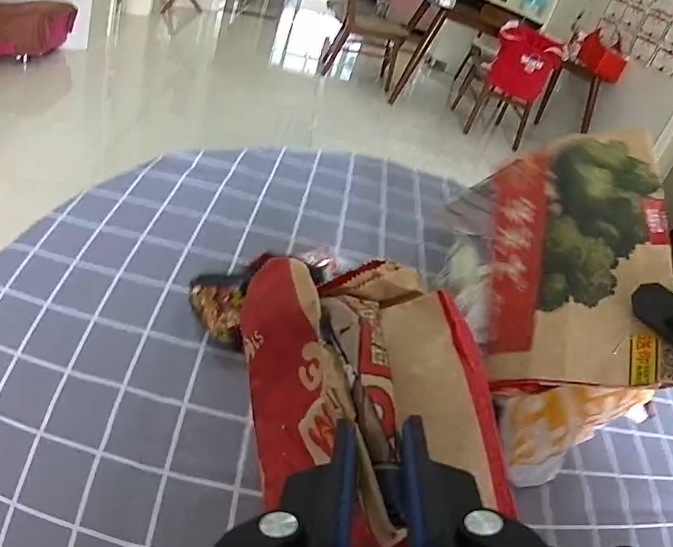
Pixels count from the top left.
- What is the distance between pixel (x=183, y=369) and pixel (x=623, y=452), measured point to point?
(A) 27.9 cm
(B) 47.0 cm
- (A)
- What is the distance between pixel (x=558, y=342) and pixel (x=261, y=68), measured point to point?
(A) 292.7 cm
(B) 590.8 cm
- (A)
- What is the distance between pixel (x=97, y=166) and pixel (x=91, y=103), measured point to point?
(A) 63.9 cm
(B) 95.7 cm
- (A)
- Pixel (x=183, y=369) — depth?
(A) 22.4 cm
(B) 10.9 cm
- (A)
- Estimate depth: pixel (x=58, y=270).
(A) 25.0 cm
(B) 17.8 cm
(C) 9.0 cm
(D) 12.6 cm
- (A)
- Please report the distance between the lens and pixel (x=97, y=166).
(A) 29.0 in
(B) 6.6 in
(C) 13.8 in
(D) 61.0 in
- (D)
